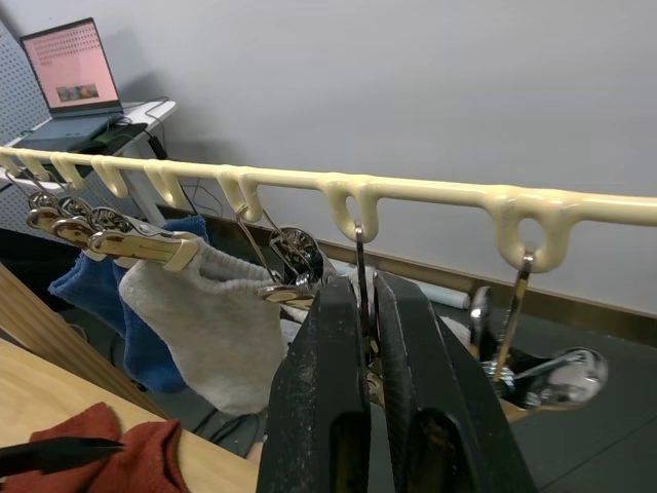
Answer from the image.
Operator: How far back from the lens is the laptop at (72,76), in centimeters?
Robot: 111.3 centimeters
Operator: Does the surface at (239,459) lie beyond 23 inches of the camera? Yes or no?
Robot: no
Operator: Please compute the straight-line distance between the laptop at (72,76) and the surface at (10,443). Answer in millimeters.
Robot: 1083 millimeters
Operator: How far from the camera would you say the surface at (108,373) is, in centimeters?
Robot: 54.1 centimeters
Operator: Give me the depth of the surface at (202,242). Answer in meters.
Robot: 0.199 meters
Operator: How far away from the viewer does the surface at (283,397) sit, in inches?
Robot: 2.5 inches
